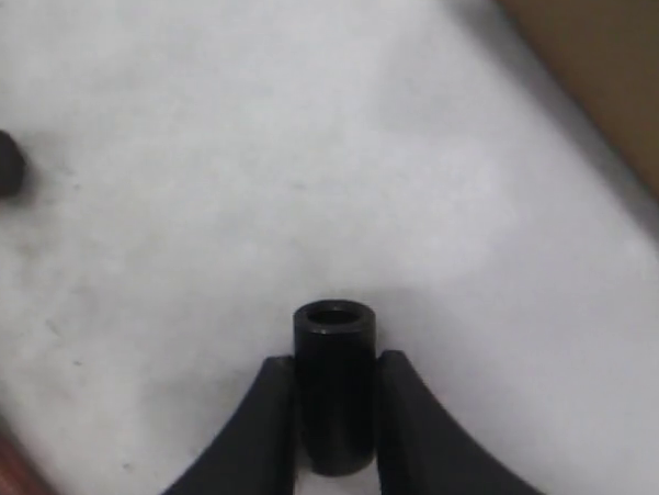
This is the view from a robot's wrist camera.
The black sleeve seen at 336,402 lies at roughly 108mm from the camera.
From the look of it, the spot at 305,81 is 115mm from the camera.
A straight line from the spot at 64,9 to the black sleeve seen at 336,402 would be 95mm long.
Relative to the camera, the spot at 512,345 sits at a depth of 134mm.
Along the camera's viewing axis, the spot at 34,404 is 127mm out.
